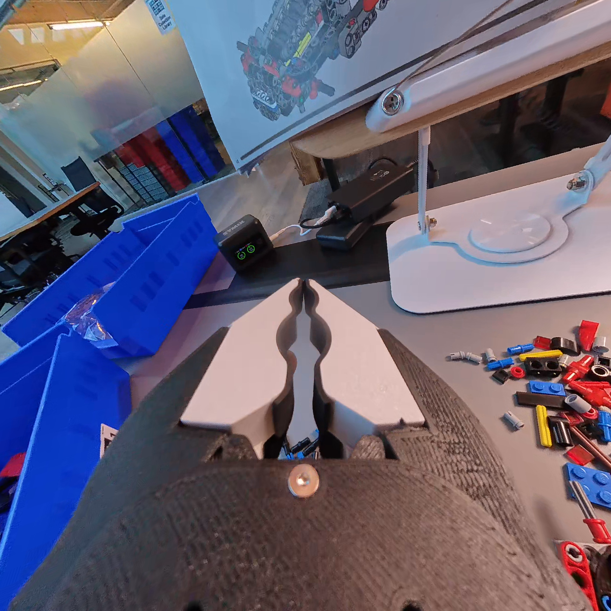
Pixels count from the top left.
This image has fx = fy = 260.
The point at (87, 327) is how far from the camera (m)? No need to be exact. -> Estimated at 0.37 meters.
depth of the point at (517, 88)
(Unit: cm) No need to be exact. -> It's about 14 centimeters away.
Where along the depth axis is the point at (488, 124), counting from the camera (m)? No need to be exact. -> The depth is 1.85 meters.
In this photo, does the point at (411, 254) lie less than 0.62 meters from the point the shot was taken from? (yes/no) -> Yes
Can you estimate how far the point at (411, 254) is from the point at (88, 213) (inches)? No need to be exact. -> I'd say 161 inches.
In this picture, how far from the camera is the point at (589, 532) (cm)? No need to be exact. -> Looks like 12 centimeters.
